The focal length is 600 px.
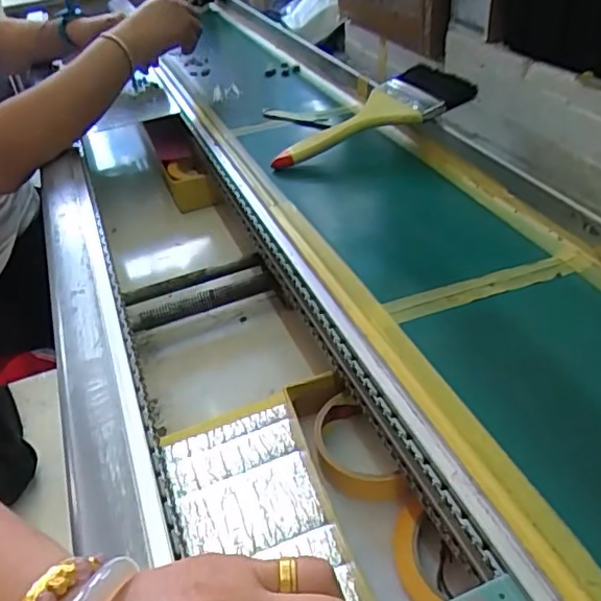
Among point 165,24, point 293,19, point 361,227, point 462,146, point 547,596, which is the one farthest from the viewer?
point 293,19

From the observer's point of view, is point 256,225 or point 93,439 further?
point 256,225

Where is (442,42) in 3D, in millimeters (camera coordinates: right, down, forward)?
(170, -308, 718)

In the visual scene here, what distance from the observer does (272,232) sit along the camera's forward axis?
555mm

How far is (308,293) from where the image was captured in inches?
18.91

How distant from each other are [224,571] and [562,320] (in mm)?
279

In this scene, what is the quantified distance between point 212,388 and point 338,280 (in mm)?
181

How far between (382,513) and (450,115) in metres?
0.471

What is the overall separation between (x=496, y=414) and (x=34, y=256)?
32.79 inches

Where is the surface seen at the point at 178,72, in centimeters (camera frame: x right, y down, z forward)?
(-18.9, -35.5, 93.8)

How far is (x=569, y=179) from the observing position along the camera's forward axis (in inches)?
23.78

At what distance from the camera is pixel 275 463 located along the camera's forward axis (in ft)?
1.534

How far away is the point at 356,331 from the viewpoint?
0.428 m

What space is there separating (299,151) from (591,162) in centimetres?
28.2

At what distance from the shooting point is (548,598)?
0.271 m

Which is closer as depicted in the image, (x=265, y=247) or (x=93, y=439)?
(x=93, y=439)

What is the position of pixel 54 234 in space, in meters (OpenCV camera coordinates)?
(-0.238, -0.064, 0.584)

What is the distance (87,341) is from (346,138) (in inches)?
13.54

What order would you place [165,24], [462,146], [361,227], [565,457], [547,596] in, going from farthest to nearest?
[165,24]
[462,146]
[361,227]
[565,457]
[547,596]

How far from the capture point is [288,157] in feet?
2.061

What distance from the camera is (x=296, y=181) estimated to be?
61.4cm

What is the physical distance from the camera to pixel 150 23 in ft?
2.725

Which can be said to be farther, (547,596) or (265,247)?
(265,247)
